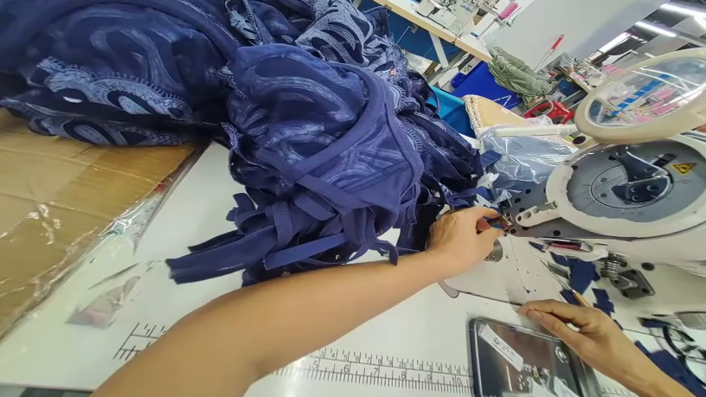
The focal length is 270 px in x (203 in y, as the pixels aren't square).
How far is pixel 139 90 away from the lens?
161mm

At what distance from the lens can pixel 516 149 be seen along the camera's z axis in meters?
0.491

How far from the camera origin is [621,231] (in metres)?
0.218

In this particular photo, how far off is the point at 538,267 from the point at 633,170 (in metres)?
0.250

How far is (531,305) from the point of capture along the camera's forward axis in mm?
329

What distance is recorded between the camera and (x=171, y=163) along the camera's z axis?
251 millimetres

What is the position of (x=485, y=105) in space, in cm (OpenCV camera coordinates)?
(37.0, -34.3, 72.6)

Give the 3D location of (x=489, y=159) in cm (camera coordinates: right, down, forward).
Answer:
(24.5, -9.2, 48.4)

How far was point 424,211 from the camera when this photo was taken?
38.2 cm

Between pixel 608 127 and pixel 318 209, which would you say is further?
pixel 608 127

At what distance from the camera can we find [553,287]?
0.404m

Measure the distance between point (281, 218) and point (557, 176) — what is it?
10.87 inches

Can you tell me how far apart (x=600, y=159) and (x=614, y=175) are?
28 millimetres

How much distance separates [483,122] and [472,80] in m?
2.078

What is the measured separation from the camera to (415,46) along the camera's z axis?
5.683 feet

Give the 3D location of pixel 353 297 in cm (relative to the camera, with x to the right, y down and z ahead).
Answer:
(0.1, 8.7, 19.6)

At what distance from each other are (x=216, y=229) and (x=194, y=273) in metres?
0.074

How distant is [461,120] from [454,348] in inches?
28.90

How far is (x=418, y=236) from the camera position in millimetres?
359
